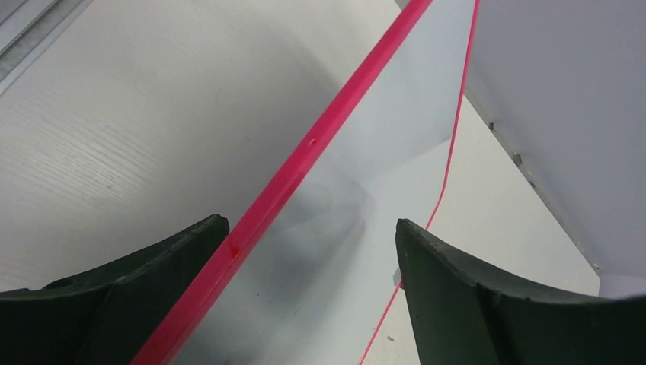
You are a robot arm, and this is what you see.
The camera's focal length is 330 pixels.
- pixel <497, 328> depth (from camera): 2.4 inches.
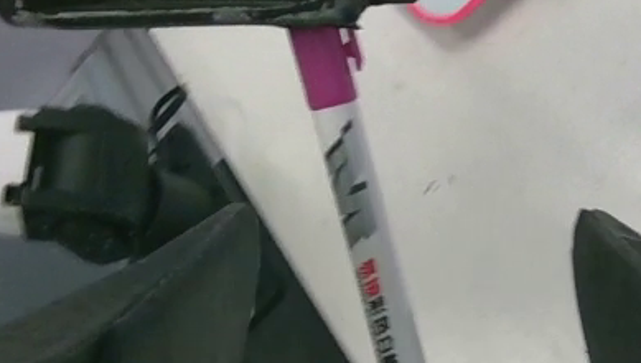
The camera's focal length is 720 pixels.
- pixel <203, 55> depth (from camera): 25.6 inches.
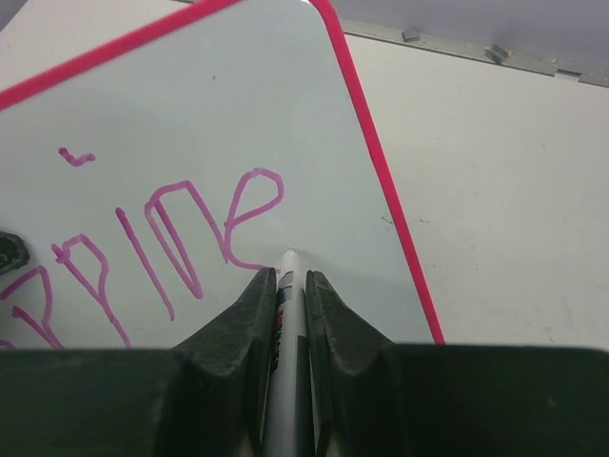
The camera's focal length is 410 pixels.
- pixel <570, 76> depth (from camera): 17.6 inches.
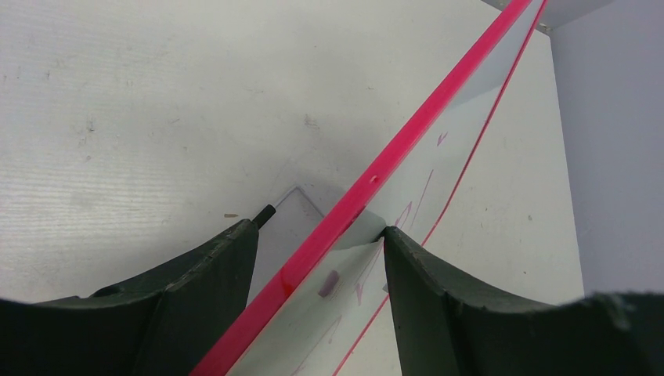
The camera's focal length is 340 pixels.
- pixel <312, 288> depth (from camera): 4.2 inches.
